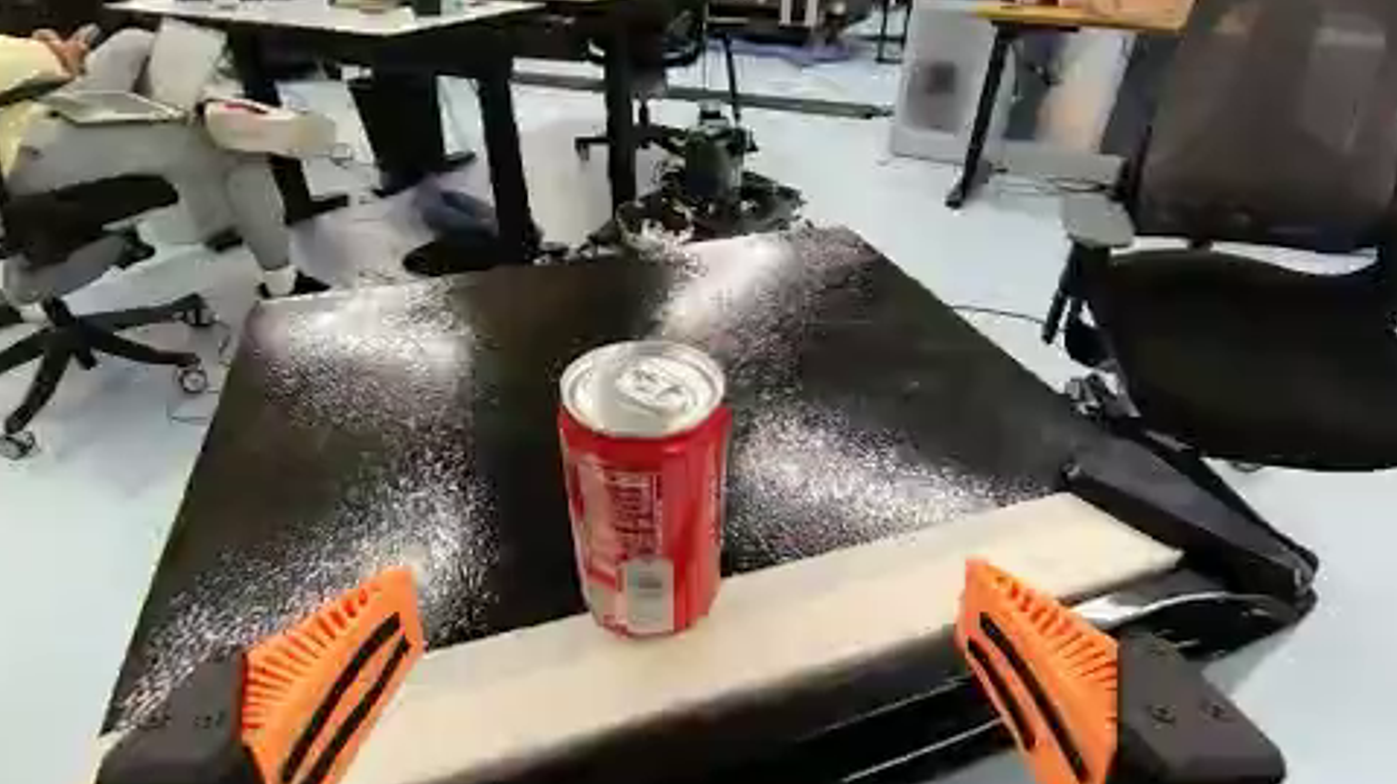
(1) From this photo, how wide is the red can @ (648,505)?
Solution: 5.3 cm
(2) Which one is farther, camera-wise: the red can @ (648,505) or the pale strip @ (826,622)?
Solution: the pale strip
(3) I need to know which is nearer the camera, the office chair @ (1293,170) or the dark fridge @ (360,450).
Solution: the dark fridge
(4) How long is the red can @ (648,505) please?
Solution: 11.0 cm
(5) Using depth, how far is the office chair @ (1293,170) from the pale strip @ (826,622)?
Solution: 140.0 cm
